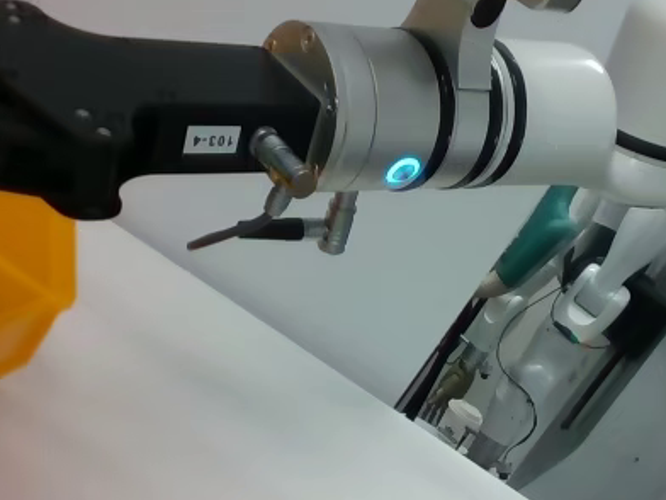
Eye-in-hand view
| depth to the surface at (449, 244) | 0.793 m |
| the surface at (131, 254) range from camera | 0.774 m |
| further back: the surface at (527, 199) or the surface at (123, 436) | the surface at (527, 199) |
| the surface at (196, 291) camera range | 0.780 m |
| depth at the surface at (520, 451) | 1.944 m |
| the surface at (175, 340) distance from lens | 0.672 m |
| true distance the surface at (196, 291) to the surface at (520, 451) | 1.301 m |
